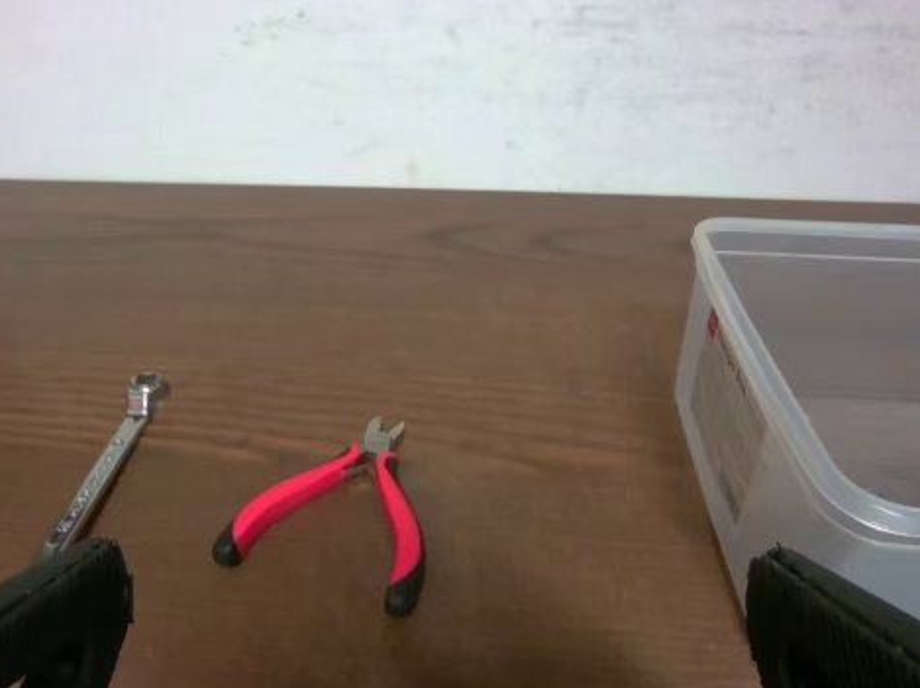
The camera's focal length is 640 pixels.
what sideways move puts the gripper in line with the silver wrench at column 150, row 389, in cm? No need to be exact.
left: 16 centimetres

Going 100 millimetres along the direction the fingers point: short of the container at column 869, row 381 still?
yep

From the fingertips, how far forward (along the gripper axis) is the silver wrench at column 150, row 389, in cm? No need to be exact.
~23 centimetres

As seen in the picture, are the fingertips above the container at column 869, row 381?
nope

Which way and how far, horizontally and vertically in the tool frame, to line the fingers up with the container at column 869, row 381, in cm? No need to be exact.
right: 24 centimetres, down: 9 centimetres

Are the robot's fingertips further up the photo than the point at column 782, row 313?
nope

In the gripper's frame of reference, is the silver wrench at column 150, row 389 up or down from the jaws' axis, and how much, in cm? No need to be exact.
down: 10 centimetres

